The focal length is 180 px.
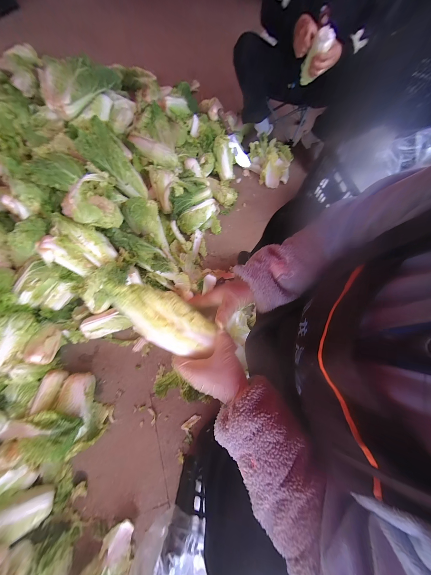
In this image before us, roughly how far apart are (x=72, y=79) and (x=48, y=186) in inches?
16.80

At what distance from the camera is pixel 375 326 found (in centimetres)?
16.8

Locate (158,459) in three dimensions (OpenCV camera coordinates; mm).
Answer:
(-190, 577, 612)

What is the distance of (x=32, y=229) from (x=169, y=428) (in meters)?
0.811

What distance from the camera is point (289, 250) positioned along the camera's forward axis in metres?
0.308

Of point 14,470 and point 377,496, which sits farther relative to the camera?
point 14,470

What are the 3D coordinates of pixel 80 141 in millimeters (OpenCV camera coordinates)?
(-418, -449, 562)

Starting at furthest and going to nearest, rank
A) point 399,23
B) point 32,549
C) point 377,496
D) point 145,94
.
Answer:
point 145,94, point 399,23, point 32,549, point 377,496

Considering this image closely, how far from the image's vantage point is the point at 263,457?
206 mm

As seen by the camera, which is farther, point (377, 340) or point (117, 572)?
point (117, 572)

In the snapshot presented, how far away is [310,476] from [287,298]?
0.741 ft

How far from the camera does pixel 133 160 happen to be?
0.781 meters

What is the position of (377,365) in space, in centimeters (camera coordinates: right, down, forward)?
(14.2, 6.8, 15.9)

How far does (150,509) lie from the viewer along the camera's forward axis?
1.818 ft

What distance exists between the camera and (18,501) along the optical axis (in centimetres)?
49.2

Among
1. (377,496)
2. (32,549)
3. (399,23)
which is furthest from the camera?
(399,23)

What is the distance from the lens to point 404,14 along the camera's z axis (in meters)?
0.675

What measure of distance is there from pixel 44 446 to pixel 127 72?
1.710 metres

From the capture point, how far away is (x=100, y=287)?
59.9 centimetres

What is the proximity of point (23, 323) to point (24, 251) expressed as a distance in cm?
23.9

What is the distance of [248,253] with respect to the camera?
0.816 m

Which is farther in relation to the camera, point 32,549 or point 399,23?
point 399,23

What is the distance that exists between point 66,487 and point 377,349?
35.07 inches
